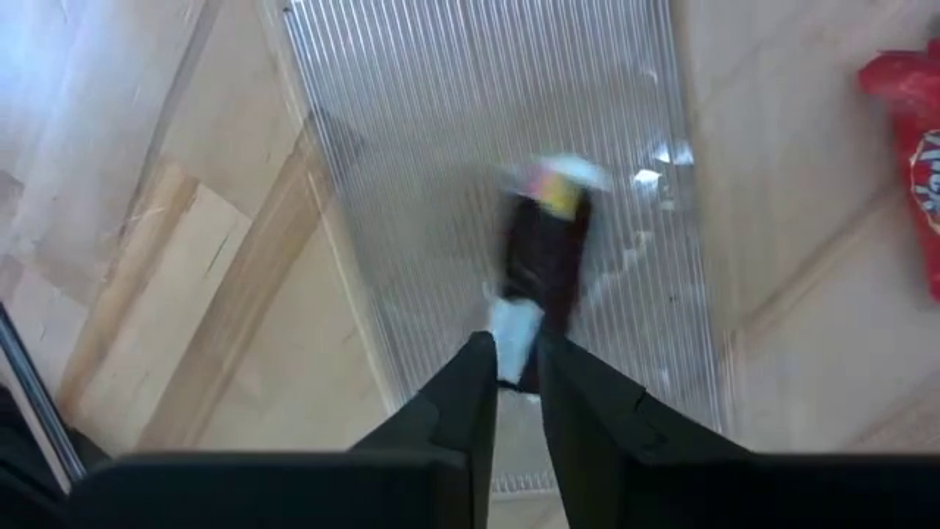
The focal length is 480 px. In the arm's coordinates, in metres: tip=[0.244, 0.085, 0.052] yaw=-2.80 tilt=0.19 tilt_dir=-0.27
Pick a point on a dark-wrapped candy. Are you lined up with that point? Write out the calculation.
Dark-wrapped candy: pixel (547, 250)
Where the gripper would land: (529, 289)
Offset right in the image ≈ 0.006 m
Offset up in the image ≈ 0.013 m
Image right, in the arm's axes = (cos(yaw), sin(yaw)) = (cos(-2.80), sin(-2.80)) = (-0.942, -0.335)
Image up, in the arm's axes = (-sin(yaw), cos(yaw)) = (0.335, -0.942)
Move = offset right × image right + offset up × image up = 0.006 × (-0.942, -0.335) + 0.013 × (0.335, -0.942) = (-0.001, -0.014) m
Goal = tip + move = (0.244, 0.085) + (-0.001, -0.014) = (0.243, 0.071) m
Length of the move = √((-0.001)² + (-0.014)²) = 0.014 m
Lined up (within 0.02 m)? 0.014 < 0.02, so yes
